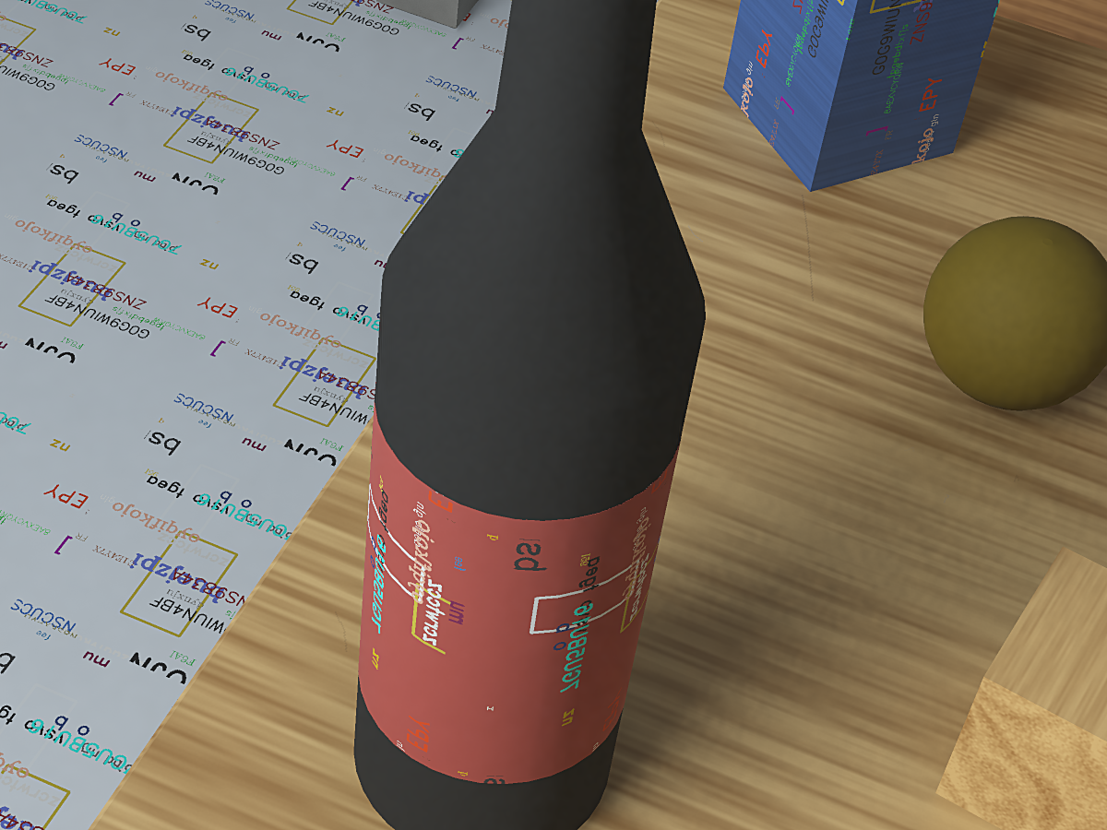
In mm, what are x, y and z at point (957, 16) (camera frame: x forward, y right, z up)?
(794, 148, 147)

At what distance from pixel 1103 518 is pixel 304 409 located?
932 millimetres

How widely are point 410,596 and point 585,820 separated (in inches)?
4.69

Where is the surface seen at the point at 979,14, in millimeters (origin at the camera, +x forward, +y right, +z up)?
(799, 157, 148)

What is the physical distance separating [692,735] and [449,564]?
0.156 m

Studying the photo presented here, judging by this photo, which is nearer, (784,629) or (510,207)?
(510,207)

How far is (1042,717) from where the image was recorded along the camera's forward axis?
1.963ft

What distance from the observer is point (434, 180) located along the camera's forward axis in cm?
177.2

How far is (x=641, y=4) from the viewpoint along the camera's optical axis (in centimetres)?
43.1

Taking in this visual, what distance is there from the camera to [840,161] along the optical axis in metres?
0.822

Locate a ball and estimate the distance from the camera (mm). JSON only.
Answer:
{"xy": [1019, 314], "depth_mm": 711}

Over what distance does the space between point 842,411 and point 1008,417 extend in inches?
2.34

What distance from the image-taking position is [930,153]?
0.845 m

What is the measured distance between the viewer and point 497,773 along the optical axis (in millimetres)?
580

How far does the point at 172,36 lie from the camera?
1867mm

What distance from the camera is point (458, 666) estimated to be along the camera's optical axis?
548mm

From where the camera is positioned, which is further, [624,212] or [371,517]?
[371,517]

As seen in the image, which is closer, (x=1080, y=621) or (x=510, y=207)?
(x=510, y=207)
